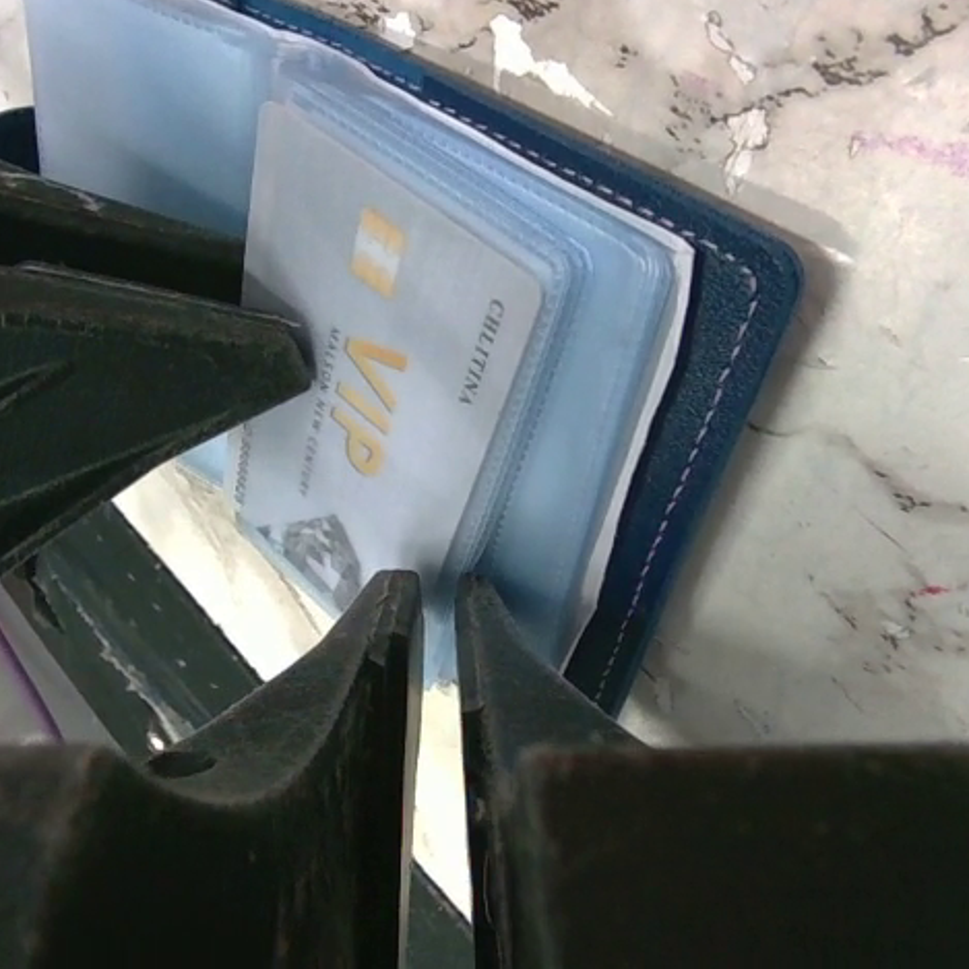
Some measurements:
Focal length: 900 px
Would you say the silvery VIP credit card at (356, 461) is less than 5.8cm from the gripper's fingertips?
Yes

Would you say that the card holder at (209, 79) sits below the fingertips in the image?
No

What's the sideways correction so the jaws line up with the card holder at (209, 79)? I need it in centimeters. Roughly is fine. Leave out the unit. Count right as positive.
-4

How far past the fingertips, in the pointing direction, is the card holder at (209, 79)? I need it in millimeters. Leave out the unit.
60

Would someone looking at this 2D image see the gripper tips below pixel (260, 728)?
No

